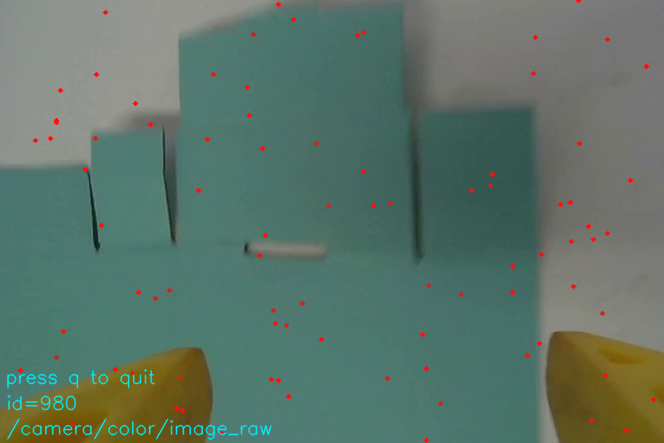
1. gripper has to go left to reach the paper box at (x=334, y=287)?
Yes.
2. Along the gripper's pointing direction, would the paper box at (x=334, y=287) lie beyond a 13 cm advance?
No.
